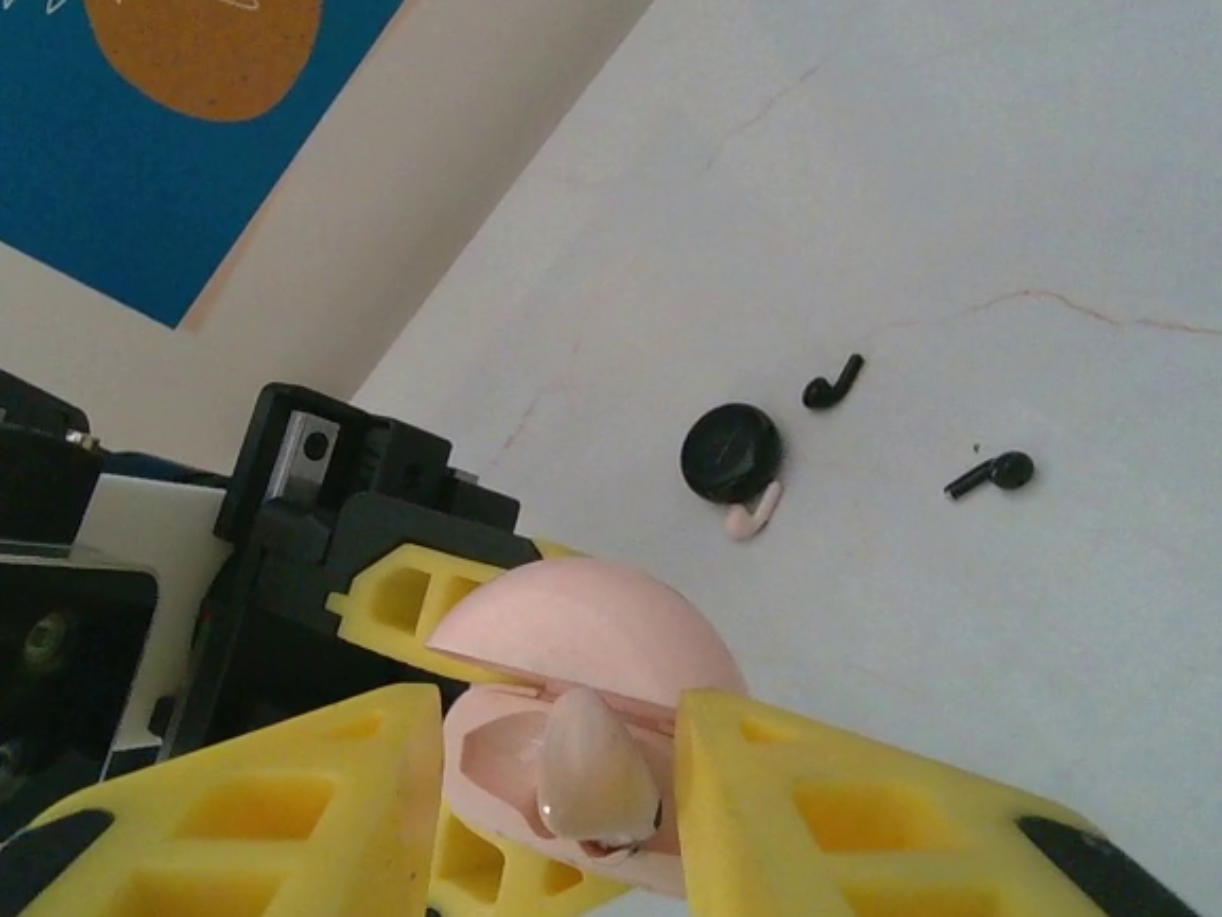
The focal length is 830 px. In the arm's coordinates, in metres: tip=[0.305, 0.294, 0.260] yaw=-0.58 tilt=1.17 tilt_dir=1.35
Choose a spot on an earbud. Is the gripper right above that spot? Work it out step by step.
Earbud: at (592, 763)
Going straight down, the gripper lands at: (559, 723)
Offset right in the image ≈ 0.006 m
Offset up in the image ≈ -0.006 m
Image right, in the arm's axes = (cos(yaw), sin(yaw)) = (cos(-0.58), sin(-0.58)) = (0.836, -0.548)
Image up, in the arm's axes = (-sin(yaw), cos(yaw)) = (0.548, 0.836)
Move = offset right × image right + offset up × image up = 0.006 × (0.836, -0.548) + (-0.006) × (0.548, 0.836) = (0.002, -0.008) m
Target = tip + move = (0.305, 0.294) + (0.002, -0.008) = (0.307, 0.286) m
Distance to move = √(0.002² + (-0.008)²) = 0.008 m
Lined up (within 0.02 m)? 0.008 < 0.02, so yes
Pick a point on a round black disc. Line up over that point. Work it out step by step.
Round black disc: at (730, 453)
Going straight down, the gripper lands at: (559, 723)
Offset right in the image ≈ -0.085 m (measured parallel to the ground, though from here the point appears right of the landing spot)
Offset up in the image ≈ 0.175 m
Image right, in the arm's axes = (cos(yaw), sin(yaw)) = (cos(-0.58), sin(-0.58)) = (0.836, -0.548)
Image up, in the arm's axes = (-sin(yaw), cos(yaw)) = (0.548, 0.836)
Move = offset right × image right + offset up × image up = -0.085 × (0.836, -0.548) + 0.175 × (0.548, 0.836) = (0.025, 0.193) m
Target = tip + move = (0.305, 0.294) + (0.025, 0.193) = (0.330, 0.487) m
Distance to move = √(0.025² + 0.193²) = 0.195 m
Lined up before the move (within 0.02 m)? 0.195 ≥ 0.02, so no
